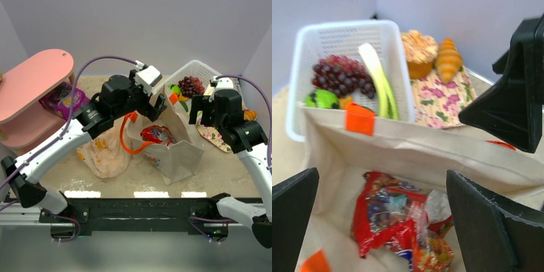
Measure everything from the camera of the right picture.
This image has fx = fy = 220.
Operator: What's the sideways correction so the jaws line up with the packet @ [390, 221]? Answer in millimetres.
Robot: right 3
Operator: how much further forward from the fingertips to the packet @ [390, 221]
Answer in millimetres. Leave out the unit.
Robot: 54
